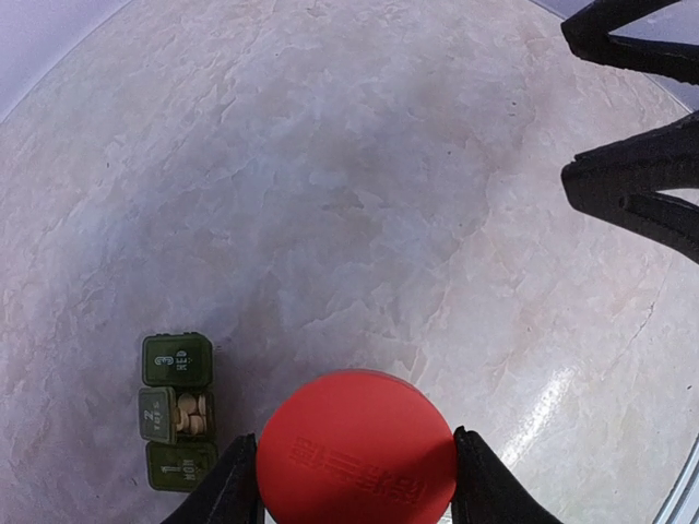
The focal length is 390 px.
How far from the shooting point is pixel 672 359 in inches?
7.93

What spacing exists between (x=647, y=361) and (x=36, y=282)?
0.45 m

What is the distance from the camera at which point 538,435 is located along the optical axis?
194mm

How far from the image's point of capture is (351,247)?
234 mm

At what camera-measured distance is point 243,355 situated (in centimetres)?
21.5

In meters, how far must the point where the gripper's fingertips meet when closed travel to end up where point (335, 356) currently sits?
0.12

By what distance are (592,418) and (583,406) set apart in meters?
0.01

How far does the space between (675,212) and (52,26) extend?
0.56 meters

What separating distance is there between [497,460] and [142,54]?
41.2cm

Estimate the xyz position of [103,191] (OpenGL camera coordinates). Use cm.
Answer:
(-19.2, 5.5, -25.4)

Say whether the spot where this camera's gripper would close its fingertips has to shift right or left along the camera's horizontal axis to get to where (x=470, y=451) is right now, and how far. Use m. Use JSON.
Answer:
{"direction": "right", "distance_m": 0.027}

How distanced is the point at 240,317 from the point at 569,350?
203 mm

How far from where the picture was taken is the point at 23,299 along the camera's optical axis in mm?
228

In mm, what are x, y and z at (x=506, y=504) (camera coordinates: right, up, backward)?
(29, -46, -59)

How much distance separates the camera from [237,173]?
25.3 centimetres

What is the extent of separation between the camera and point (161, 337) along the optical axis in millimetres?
194

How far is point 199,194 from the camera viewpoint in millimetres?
249

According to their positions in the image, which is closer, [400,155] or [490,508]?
[490,508]

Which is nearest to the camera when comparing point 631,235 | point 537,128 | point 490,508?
point 490,508

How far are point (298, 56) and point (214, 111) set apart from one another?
84 millimetres

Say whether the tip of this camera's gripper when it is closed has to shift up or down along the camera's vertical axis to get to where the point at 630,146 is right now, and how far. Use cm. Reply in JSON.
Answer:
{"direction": "up", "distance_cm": 7.5}

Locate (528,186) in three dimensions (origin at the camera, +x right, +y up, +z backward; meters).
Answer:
(0.122, 0.053, -0.244)

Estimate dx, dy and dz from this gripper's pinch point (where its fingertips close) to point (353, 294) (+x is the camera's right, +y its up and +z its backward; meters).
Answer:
(0.000, 0.032, -0.130)

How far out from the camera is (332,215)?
240 mm

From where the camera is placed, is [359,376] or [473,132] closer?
[359,376]

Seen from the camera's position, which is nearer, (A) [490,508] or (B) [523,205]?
(A) [490,508]

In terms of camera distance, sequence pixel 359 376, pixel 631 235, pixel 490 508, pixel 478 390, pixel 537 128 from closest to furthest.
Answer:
pixel 490 508, pixel 359 376, pixel 478 390, pixel 631 235, pixel 537 128
